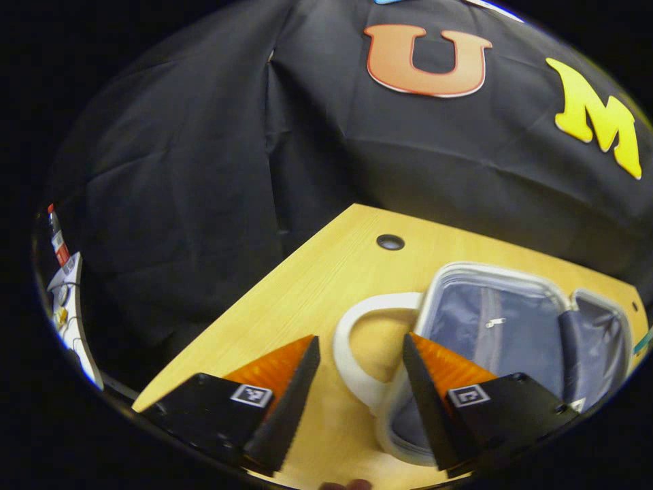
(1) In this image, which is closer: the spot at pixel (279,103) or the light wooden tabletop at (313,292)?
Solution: light wooden tabletop at (313,292)
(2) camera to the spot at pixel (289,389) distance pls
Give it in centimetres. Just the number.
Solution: 7.6
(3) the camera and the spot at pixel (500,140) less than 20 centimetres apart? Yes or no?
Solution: no
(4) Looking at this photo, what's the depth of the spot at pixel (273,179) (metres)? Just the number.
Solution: 0.533
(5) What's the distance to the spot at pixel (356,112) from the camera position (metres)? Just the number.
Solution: 0.382
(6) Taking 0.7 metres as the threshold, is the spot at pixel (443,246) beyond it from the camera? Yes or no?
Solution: no
